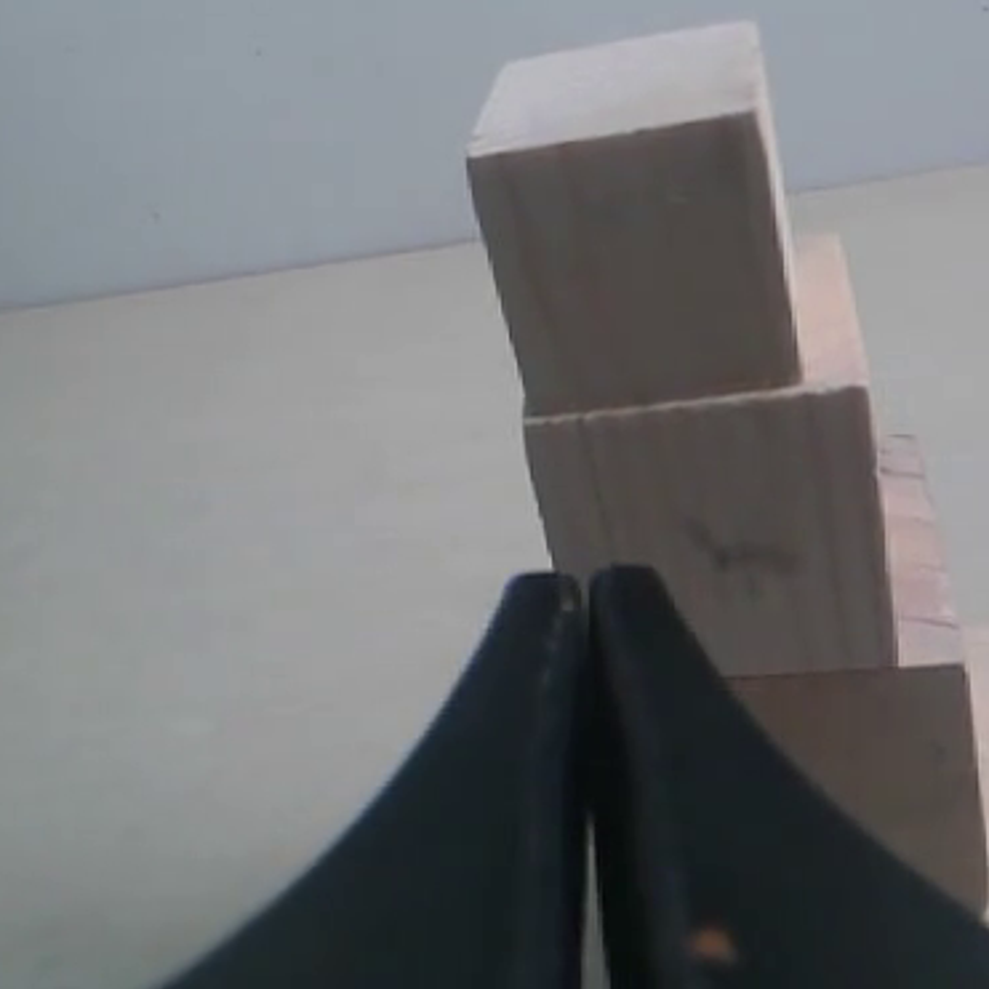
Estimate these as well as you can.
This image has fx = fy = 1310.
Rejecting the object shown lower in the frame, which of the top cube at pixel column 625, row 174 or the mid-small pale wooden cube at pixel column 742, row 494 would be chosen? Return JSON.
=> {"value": "the top cube"}
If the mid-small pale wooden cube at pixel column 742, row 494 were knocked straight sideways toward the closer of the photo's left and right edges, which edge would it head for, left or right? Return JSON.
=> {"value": "right"}
